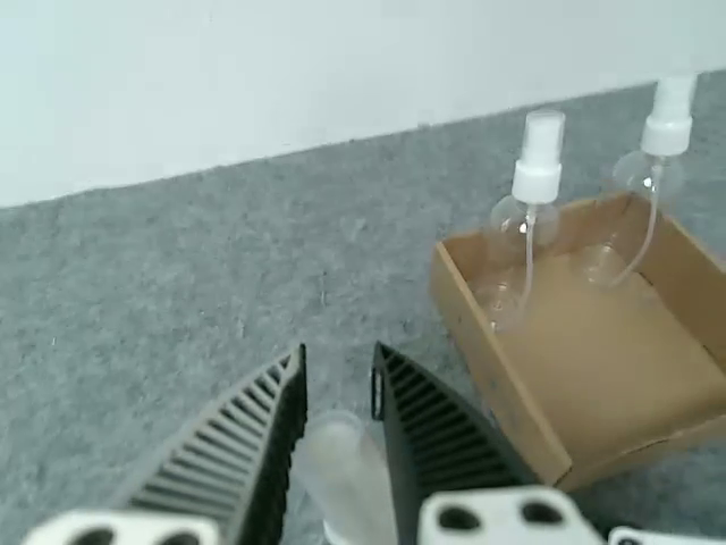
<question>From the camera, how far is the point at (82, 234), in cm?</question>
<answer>~38.5 centimetres</answer>
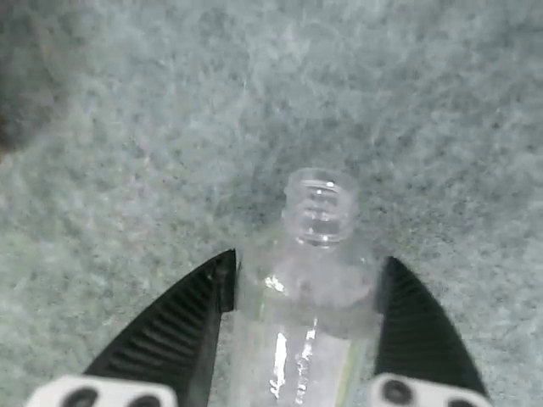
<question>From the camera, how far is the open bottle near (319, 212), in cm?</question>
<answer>~11.6 centimetres</answer>
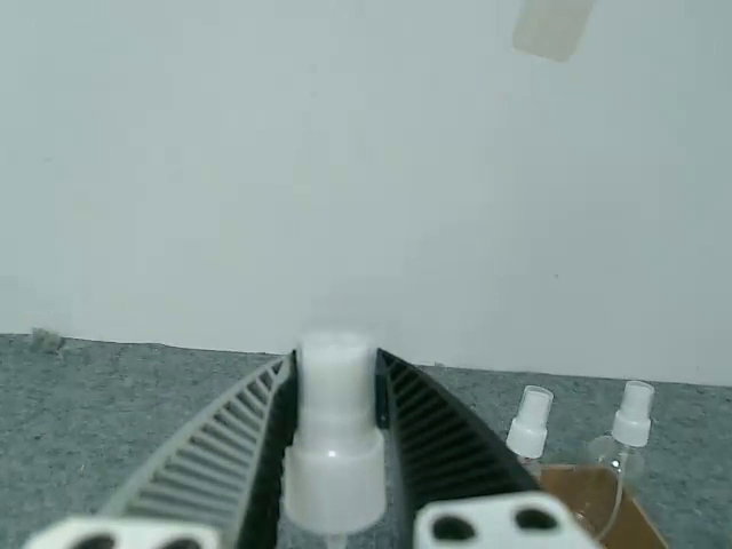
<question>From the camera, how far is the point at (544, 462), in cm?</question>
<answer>~45.8 centimetres</answer>
